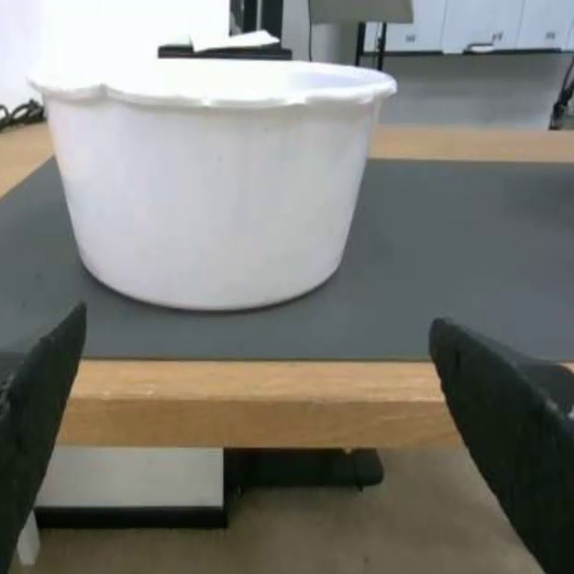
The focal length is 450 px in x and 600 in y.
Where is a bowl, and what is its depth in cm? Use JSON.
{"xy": [213, 184], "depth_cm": 23.0}
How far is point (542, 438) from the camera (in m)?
0.083
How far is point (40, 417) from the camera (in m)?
0.100
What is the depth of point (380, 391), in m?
0.228
